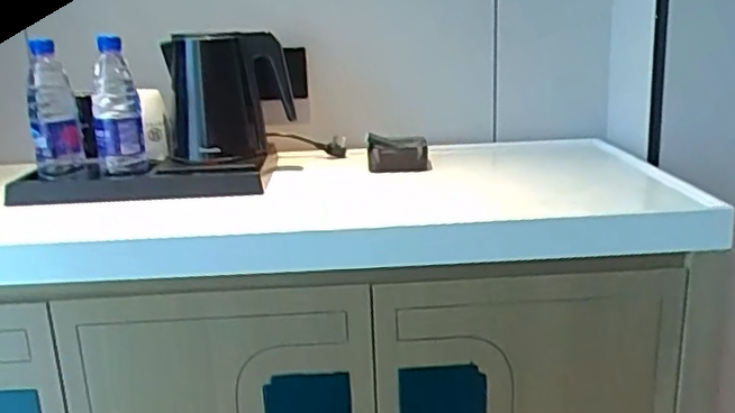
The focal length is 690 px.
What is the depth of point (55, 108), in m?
0.907
